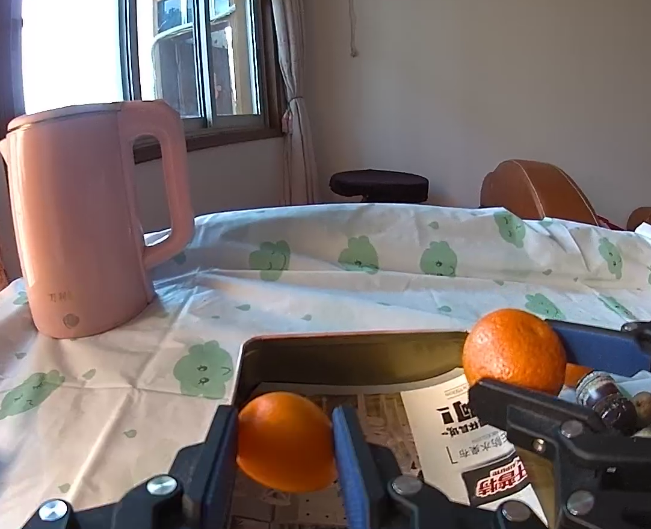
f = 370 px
Guess how far the spot at pixel (118, 115) is from the lens. [feet] Number only.

0.9

Estimate how far from the lens the spot at pixel (166, 422) is. [feet] Number only.

0.6

I need to know which is nearer the camera, the spot at pixel (414, 167) or the spot at pixel (385, 286).

spot at pixel (385, 286)

Report the point-to-point distance between the spot at pixel (385, 286) and the spot at pixel (166, 422). [feet] Number only.

0.8

Is the spot at pixel (194, 192) in front of the spot at pixel (310, 95), as seen from the camera? Return a boolean.

True

